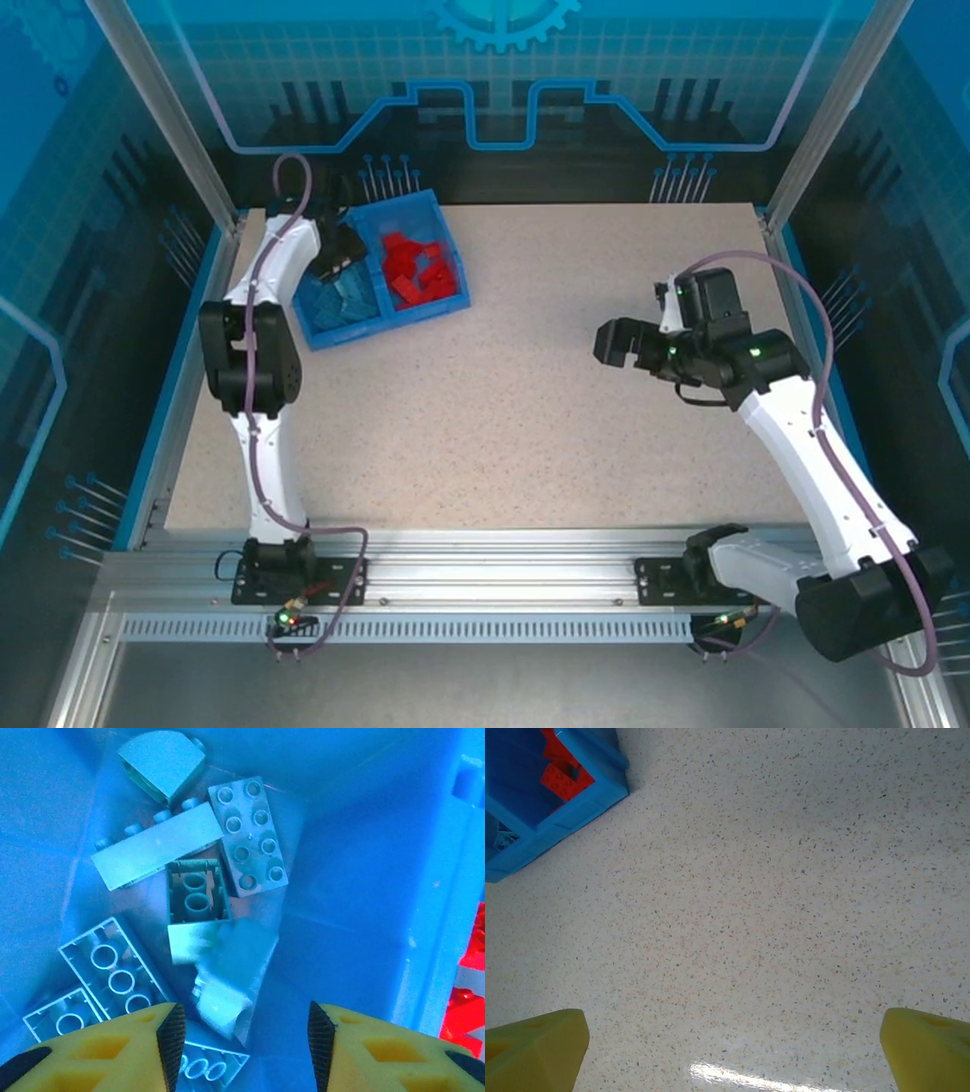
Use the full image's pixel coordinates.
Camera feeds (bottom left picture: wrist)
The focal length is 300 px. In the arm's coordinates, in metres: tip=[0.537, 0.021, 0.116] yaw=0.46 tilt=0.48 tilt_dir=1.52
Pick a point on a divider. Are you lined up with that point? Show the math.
Divider: at (447, 917)
Where the gripper would land: (224, 981)
Gap right in the image ≈ 0.059 m
Gap up in the image ≈ 0.032 m
Image right, in the arm's axes = (cos(yaw), sin(yaw)) = (cos(0.46), sin(0.46)) = (0.896, 0.444)
Image up, in the arm's axes = (-sin(yaw), cos(yaw)) = (-0.444, 0.896)
Move = gap right × image right + gap up × image up = 0.059 × (0.896, 0.444) + 0.032 × (-0.444, 0.896) = (0.039, 0.055) m
Goal = tip + move = (0.537, 0.021) + (0.039, 0.055) = (0.576, 0.076) m
Length of the move = √(0.039² + 0.055²) = 0.067 m
Lined up (within 0.02 m)? 0.067 ≥ 0.02, so no
